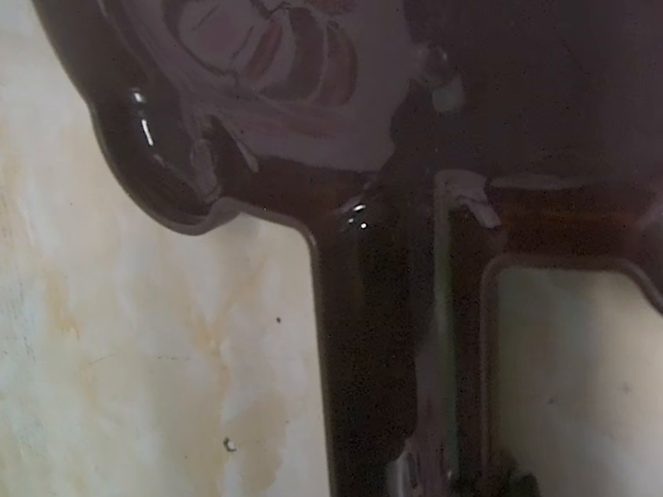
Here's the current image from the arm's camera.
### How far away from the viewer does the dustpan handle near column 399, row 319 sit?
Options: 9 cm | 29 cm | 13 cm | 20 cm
9 cm

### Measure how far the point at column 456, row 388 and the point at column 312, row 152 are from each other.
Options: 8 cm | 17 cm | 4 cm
4 cm

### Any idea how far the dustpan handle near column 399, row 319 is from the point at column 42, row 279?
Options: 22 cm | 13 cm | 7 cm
13 cm

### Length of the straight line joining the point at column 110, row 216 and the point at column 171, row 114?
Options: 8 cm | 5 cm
5 cm

